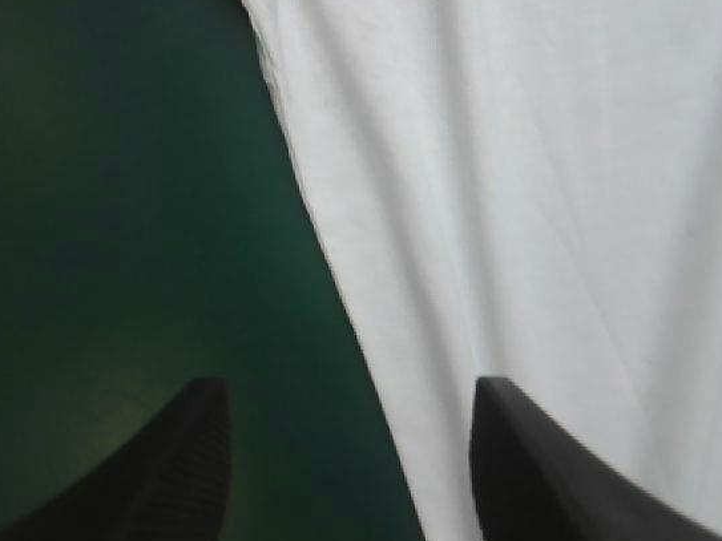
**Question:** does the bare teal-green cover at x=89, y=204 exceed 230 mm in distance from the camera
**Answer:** Yes.

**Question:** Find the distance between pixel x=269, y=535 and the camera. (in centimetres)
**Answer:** Roughly 28.5 cm.

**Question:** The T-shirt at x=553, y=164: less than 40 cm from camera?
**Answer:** Yes.

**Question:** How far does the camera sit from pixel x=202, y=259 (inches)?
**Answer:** Roughly 11.6 in.

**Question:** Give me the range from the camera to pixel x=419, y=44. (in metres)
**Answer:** Roughly 0.297 m.

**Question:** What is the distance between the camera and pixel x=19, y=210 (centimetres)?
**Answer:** Roughly 30.0 cm.

